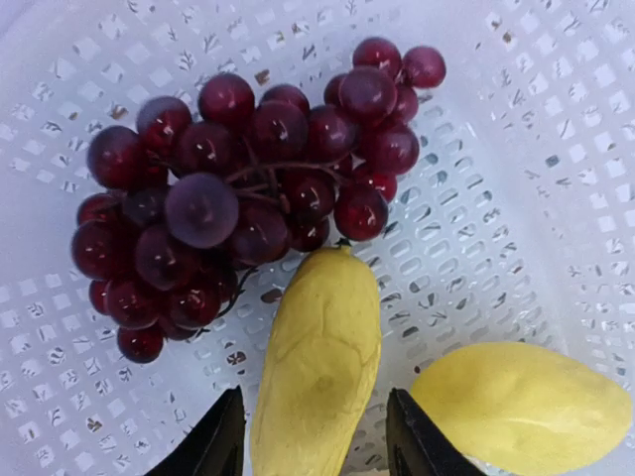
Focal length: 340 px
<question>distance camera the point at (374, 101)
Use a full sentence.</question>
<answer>The point at (374, 101) has a depth from the camera of 4.3 inches.</answer>
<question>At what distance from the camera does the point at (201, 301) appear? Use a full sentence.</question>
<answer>Along the camera's viewing axis, the point at (201, 301) is 4.1 inches out.</answer>
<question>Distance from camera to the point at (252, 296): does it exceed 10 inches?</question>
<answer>no</answer>
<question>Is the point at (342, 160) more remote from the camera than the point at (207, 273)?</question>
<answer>yes</answer>
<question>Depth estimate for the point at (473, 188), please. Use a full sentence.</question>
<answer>The depth of the point at (473, 188) is 6.0 inches.</answer>
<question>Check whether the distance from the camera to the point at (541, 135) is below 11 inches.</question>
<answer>yes</answer>
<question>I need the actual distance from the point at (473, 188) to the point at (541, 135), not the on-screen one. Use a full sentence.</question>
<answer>The straight-line distance between the point at (473, 188) and the point at (541, 135) is 2.2 inches.</answer>
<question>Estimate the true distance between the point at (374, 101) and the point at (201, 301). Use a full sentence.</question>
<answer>The segment joining the point at (374, 101) and the point at (201, 301) has a length of 3.5 inches.</answer>
